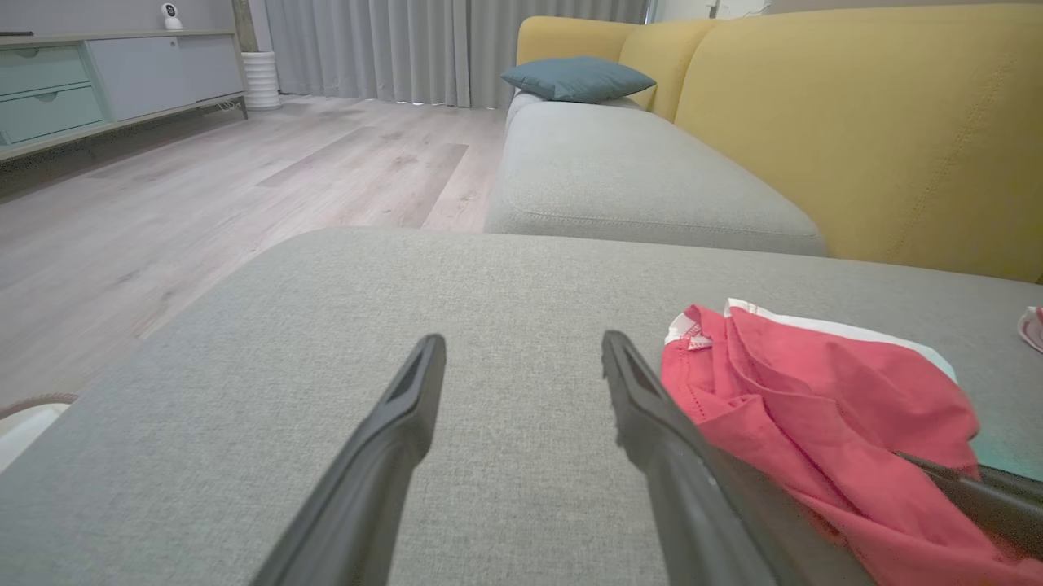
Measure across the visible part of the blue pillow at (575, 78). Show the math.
Real size: about 65.4 cm
Edges: (502, 74), (655, 83)
Size in pixels = sqrt((655 - 502)^2 + (83 - 74)^2) = 153 px
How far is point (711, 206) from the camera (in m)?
0.641
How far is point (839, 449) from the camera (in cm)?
15.8
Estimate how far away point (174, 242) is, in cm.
114.1
